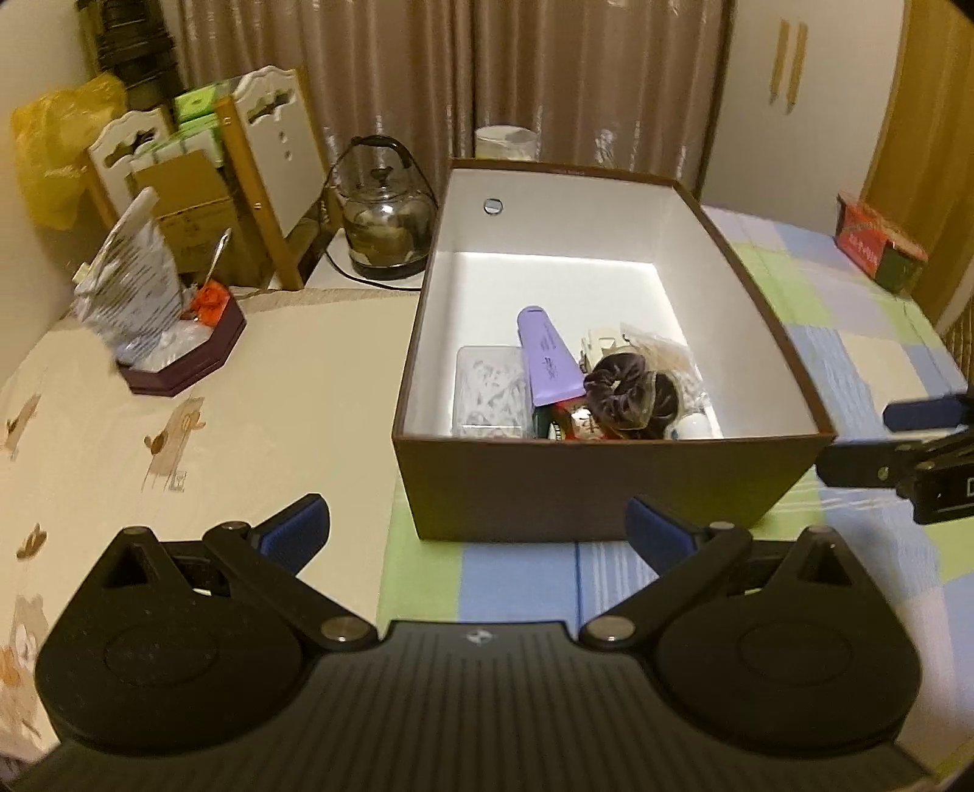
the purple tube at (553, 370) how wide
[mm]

35 millimetres

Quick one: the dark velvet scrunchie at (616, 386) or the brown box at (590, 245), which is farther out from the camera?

the brown box

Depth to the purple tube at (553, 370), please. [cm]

34.7 centimetres

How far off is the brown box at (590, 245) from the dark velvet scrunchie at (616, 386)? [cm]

24.3 centimetres

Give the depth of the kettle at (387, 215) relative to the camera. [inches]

37.5 inches

